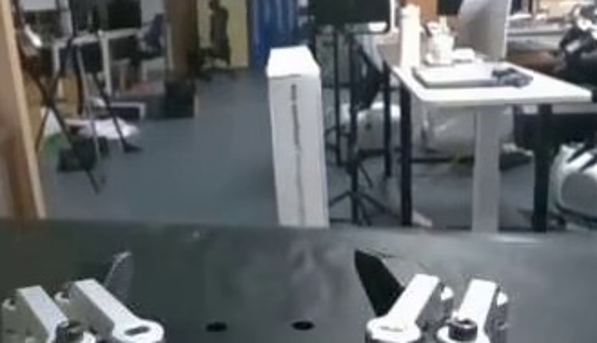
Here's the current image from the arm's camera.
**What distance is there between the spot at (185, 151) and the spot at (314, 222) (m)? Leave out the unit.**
2.84

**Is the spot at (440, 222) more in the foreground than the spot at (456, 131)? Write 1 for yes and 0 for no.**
1

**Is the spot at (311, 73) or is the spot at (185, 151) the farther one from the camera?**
spot at (185, 151)

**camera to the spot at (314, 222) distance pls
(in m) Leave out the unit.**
1.36

